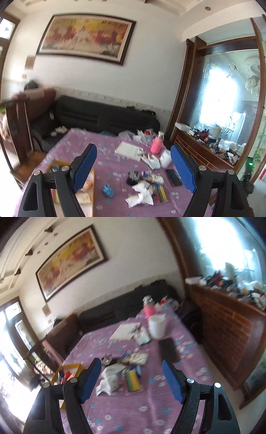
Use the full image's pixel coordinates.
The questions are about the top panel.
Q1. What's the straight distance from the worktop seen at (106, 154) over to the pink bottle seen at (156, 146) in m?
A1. 0.40 m.

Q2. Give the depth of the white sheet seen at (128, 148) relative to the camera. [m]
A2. 0.82 m.

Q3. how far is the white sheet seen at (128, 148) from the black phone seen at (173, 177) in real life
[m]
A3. 0.41 m.

